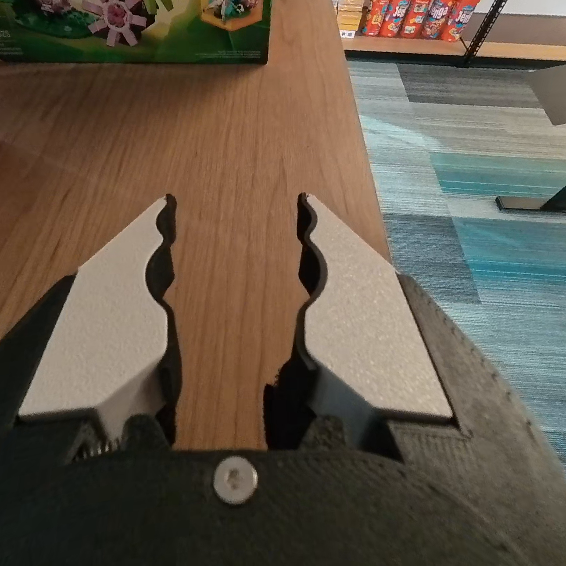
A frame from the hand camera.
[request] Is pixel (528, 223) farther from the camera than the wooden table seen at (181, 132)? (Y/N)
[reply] Y
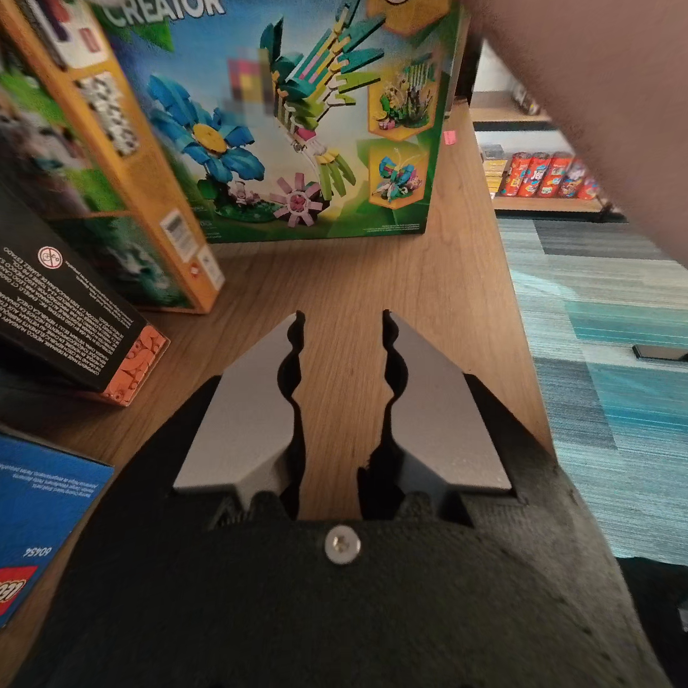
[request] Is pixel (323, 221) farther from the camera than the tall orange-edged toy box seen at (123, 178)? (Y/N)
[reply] Y
